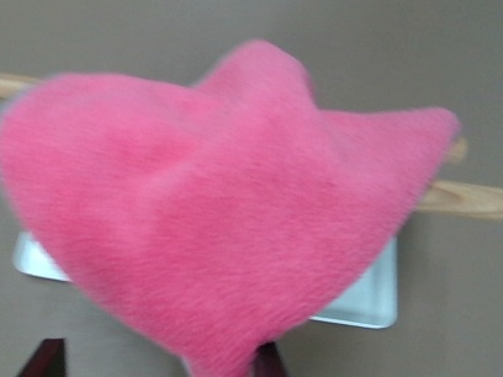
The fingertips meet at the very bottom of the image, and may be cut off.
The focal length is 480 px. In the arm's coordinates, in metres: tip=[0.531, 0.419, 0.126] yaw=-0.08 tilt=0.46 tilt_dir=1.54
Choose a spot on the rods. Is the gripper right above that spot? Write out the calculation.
Rods: pixel (465, 203)
Where the gripper would land: (179, 361)
Error right in the picture ≈ 0.121 m
Error up in the picture ≈ 0.057 m
Picture right, in the arm's axes = (cos(yaw), sin(yaw)) = (cos(-0.08), sin(-0.08)) = (0.997, -0.080)
Picture up, in the arm's axes = (-sin(yaw), cos(yaw)) = (0.080, 0.997)
Move = error right × picture right + error up × picture up = 0.121 × (0.997, -0.080) + 0.057 × (0.080, 0.997) = (0.125, 0.047) m
Goal = tip + move = (0.531, 0.419) + (0.125, 0.047) = (0.656, 0.466) m
Length of the move = √(0.125² + 0.047²) = 0.134 m
Lined up (within 0.02 m)? 0.134 ≥ 0.02, so no
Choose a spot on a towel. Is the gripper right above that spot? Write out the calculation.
Towel: pixel (211, 201)
Where the gripper would land: (179, 361)
Error right in the picture ≈ 0.018 m
Error up in the picture ≈ 0.048 m
Picture right, in the arm's axes = (cos(yaw), sin(yaw)) = (cos(-0.08), sin(-0.08)) = (0.997, -0.080)
Picture up, in the arm's axes = (-sin(yaw), cos(yaw)) = (0.080, 0.997)
Move = error right × picture right + error up × picture up = 0.018 × (0.997, -0.080) + 0.048 × (0.080, 0.997) = (0.022, 0.046) m
Goal = tip + move = (0.531, 0.419) + (0.022, 0.046) = (0.553, 0.465) m
Length of the move = √(0.022² + 0.046²) = 0.051 m
Lined up (within 0.02 m)? 0.051 ≥ 0.02, so no
